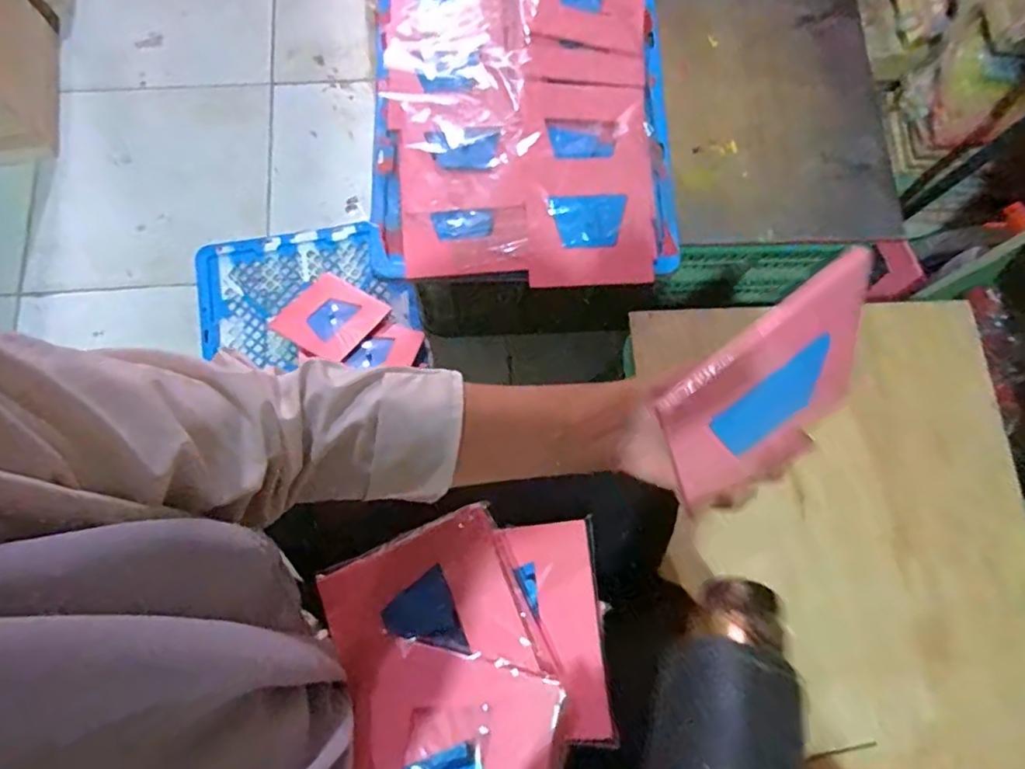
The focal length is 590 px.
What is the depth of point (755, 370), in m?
0.341
